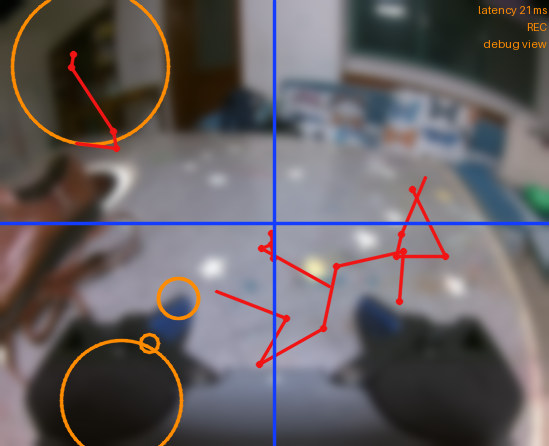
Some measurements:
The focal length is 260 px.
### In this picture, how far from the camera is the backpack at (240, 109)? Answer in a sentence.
The distance between the lens and the backpack at (240, 109) is 109.7 centimetres.

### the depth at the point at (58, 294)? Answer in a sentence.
The distance from the camera to the point at (58, 294) is 13.3 centimetres.

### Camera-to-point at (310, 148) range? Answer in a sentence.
Seen from the camera, the point at (310, 148) lies at a depth of 39.1 centimetres.

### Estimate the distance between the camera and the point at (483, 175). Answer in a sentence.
The point at (483, 175) has a depth from the camera of 115.4 centimetres.

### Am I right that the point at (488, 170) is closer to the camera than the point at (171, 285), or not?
no

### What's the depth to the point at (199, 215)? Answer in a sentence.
From the viewpoint of this photo, the point at (199, 215) is 23.7 centimetres away.

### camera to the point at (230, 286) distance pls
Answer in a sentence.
In this image, the depth of the point at (230, 286) is roughly 16.7 centimetres.

